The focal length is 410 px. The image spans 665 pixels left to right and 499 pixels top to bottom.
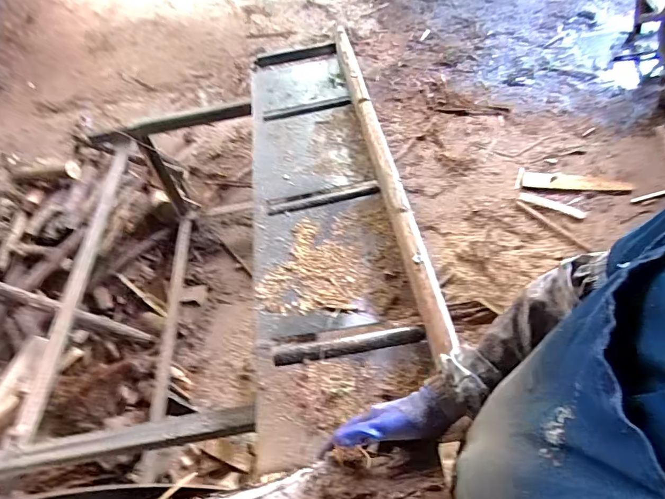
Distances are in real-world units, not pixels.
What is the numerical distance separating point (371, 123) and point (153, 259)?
1453mm

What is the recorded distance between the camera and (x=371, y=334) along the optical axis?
82.8 centimetres

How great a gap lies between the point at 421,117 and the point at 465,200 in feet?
2.568

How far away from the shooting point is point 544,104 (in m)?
2.358

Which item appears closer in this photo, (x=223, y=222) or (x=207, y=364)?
(x=207, y=364)

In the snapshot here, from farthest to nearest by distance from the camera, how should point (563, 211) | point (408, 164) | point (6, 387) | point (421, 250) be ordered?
point (408, 164)
point (563, 211)
point (6, 387)
point (421, 250)

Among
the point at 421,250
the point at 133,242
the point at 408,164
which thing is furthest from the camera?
the point at 408,164

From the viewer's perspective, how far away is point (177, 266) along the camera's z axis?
6.678ft

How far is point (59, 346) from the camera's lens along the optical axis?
1.781 meters

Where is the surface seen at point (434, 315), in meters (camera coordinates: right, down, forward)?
(0.192, 0.123, 0.772)

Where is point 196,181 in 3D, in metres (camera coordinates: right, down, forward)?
(-0.778, -0.391, 2.362)

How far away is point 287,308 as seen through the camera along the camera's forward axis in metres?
0.894

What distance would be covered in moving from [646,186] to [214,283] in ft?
6.785

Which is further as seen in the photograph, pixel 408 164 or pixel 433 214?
pixel 408 164

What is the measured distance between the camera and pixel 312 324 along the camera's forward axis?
0.864 m

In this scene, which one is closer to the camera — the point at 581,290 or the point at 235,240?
the point at 581,290

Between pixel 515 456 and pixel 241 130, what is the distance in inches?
106.43

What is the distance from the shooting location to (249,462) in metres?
1.420

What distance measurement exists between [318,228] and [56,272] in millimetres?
1493

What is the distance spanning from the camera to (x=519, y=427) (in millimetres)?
340

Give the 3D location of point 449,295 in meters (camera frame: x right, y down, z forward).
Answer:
(0.488, 0.194, 1.726)

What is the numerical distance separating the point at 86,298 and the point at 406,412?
6.121 ft

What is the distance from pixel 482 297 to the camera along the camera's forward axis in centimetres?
169.7
